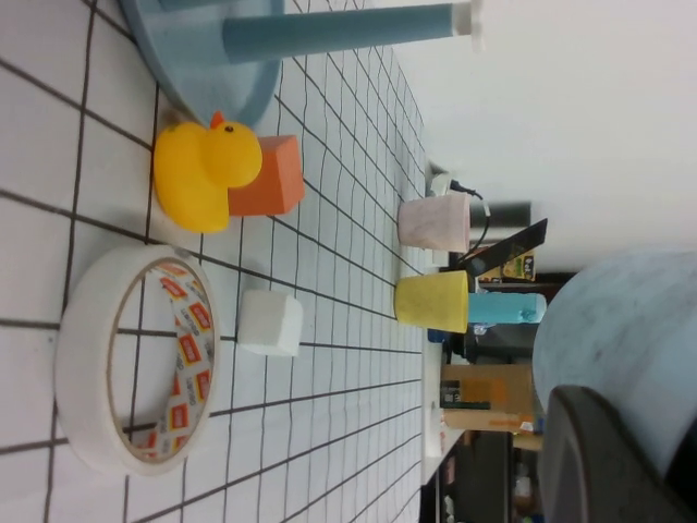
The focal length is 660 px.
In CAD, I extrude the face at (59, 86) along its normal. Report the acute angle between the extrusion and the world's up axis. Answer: about 0 deg
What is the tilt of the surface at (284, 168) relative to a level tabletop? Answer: about 2 deg
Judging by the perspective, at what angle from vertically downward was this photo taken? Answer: about 75 deg
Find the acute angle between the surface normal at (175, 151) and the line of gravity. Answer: about 74 deg
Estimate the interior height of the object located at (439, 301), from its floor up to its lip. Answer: about 75 millimeters
